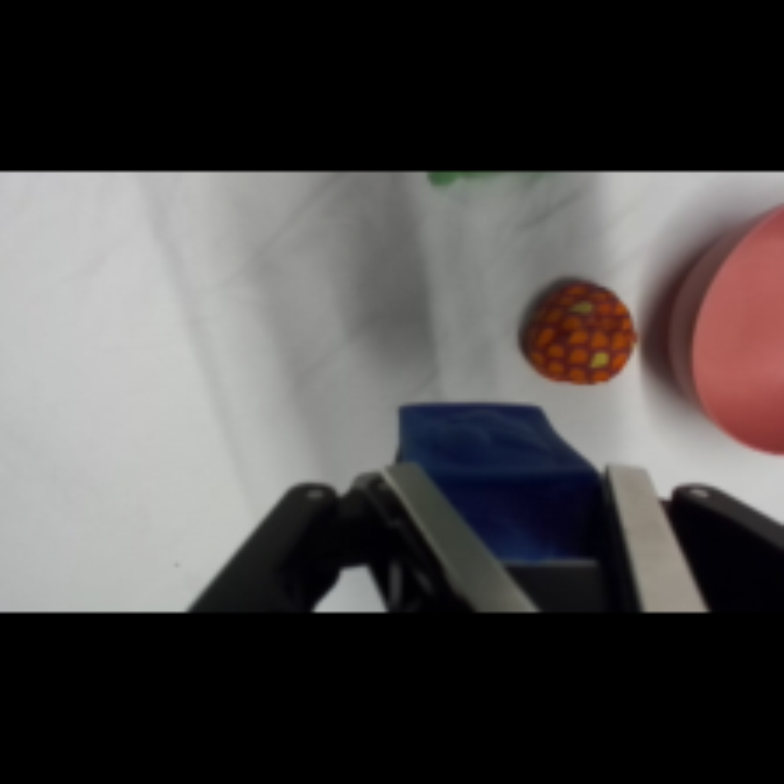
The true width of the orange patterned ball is 6.7 cm.
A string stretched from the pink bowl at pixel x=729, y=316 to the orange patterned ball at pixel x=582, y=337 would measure 14.4 cm.
